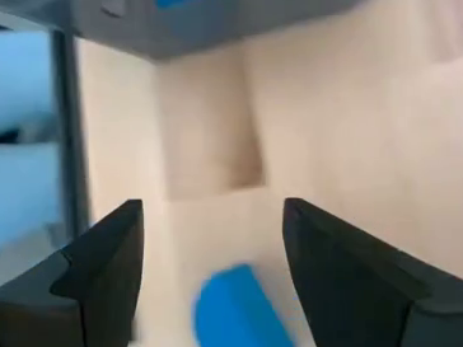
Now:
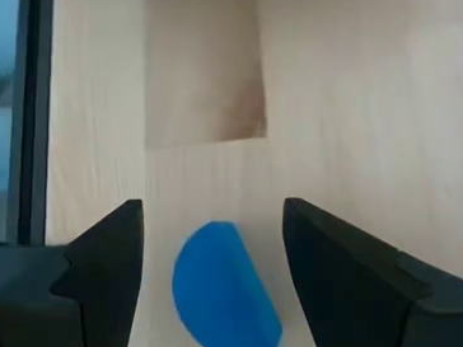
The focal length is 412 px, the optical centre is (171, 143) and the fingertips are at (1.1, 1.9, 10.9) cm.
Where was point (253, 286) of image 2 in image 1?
[265, 318]
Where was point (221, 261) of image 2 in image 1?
[238, 298]
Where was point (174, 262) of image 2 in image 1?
[196, 302]
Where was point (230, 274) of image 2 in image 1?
[243, 309]
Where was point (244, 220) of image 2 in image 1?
[257, 258]
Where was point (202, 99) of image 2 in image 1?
[211, 156]
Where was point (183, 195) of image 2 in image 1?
[202, 239]
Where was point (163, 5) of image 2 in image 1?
[171, 75]
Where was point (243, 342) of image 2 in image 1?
out of view
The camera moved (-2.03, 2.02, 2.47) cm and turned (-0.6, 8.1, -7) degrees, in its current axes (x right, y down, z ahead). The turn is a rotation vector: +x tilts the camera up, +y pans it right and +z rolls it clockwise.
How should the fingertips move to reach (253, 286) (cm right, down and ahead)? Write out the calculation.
Match in image 1: (265, 318)
Lens distortion: small
With the camera's turn undone = (265, 318) rotated by (0.6, -8.1, 7) degrees = (184, 316)
Shift in x = 184 - 253 = -69 px
Pixels from centre = 184 - 171 = 13 px
Depth = (focal length * move right - pixels from centre * move ahead) / shift = (412 * (-2.03) - 13 * 2.47) / (-69) = (-836.36 - 32.11) / (-69) = -868.47 / (-69) = 12.6 cm
Right of the camera = (x - centre x) * depth / focal length = (253 - 171) * 12.6 / 412 = 2.5 cm
Down from the camera = (y - centre y) * depth / focal length = (286 - 143) * 12.6 / 412 = 4.4 cm
Offset = (right, down, depth) - fingertips = (2.5, 4.4, 12.6) - (1.1, 1.9, 10.9) = (1.4, 2.5, 1.7) cm
Between the fingers? no
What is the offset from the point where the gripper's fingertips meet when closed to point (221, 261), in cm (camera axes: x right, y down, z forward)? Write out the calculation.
Match in image 1: (238, 298)
Lens distortion: small
With the camera's turn undone = (238, 298) rotated by (0.6, -8.1, 7) degrees = (160, 295)
Shift in x = 160 - 221 = -61 px
Pixels from centre = 160 - 171 = -11 px
Depth = (focal length * move right - pixels from centre * move ahead) / shift = (412 * (-2.03) - (-11) * 2.47) / (-61) = (-836.36 - (-27.17)) / (-61) = -809.19 / (-61) = 13.3 cm
Right of the camera = (x - centre x) * depth / focal length = (221 - 171) * 13.3 / 412 = 1.6 cm
Down from the camera = (y - centre y) * depth / focal length = (261 - 143) * 13.3 / 412 = 3.8 cm
Offset = (right, down, depth) - fingertips = (1.6, 3.8, 13.3) - (1.1, 1.9, 10.9) = (0.5, 1.9, 2.4) cm
Between the fingers? no
